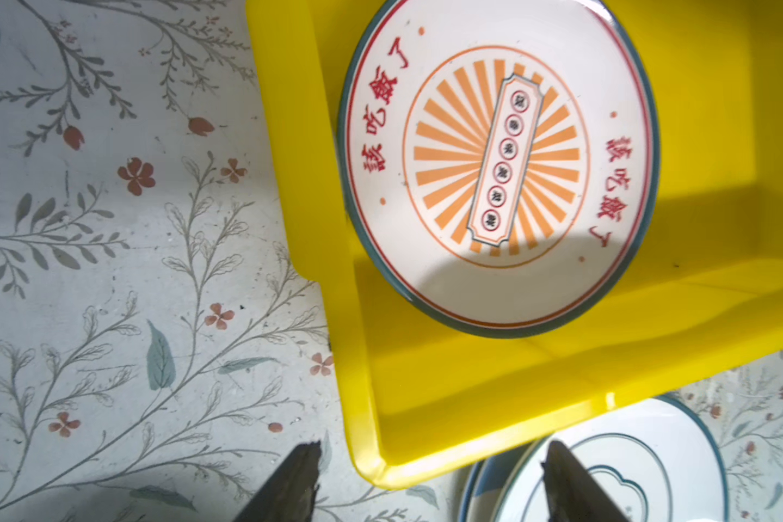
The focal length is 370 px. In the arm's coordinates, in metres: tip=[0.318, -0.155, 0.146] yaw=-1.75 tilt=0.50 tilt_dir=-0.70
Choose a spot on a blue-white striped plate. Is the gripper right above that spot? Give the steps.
Blue-white striped plate: pixel (469, 497)
Going straight down, the gripper lands at: (365, 333)
Error right in the picture ≈ 0.064 m
Error up in the picture ≈ -0.102 m
Picture right, in the arm's axes = (cos(yaw), sin(yaw)) = (cos(-1.75), sin(-1.75)) = (-0.178, -0.984)
Picture up, in the arm's axes = (-sin(yaw), cos(yaw)) = (0.984, -0.178)
Move = error right × picture right + error up × picture up = 0.064 × (-0.178, -0.984) + (-0.102) × (0.984, -0.178) = (-0.112, -0.045) m
Goal = tip + move = (0.318, -0.155) + (-0.112, -0.045) = (0.206, -0.200) m
Length of the move = √((-0.112)² + (-0.045)²) = 0.121 m
Lined up (within 0.02 m)? 0.121 ≥ 0.02, so no
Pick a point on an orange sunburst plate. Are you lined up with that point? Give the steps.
Orange sunburst plate: pixel (498, 148)
Going straight down, the gripper lands at: (365, 333)
Error right in the picture ≈ 0.078 m
Error up in the picture ≈ 0.106 m
Picture right, in the arm's axes = (cos(yaw), sin(yaw)) = (cos(-1.75), sin(-1.75)) = (-0.178, -0.984)
Picture up, in the arm's axes = (-sin(yaw), cos(yaw)) = (0.984, -0.178)
Move = error right × picture right + error up × picture up = 0.078 × (-0.178, -0.984) + 0.106 × (0.984, -0.178) = (0.090, -0.096) m
Goal = tip + move = (0.318, -0.155) + (0.090, -0.096) = (0.408, -0.251) m
Length of the move = √(0.090² + (-0.096)²) = 0.132 m
Lined up (within 0.02 m)? 0.132 ≥ 0.02, so no
